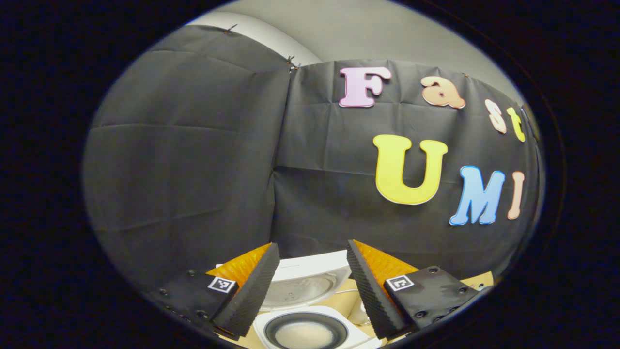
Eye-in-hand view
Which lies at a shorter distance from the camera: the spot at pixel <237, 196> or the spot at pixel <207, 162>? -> The spot at pixel <207, 162>.
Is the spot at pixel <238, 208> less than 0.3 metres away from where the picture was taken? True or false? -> False.
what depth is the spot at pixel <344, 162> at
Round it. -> 0.70 metres.
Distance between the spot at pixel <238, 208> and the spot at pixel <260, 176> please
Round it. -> 0.21 metres.
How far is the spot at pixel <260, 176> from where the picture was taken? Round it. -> 0.76 metres.
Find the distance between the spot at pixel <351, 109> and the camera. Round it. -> 0.69 metres.
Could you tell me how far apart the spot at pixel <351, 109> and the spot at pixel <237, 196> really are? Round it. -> 0.73 metres.
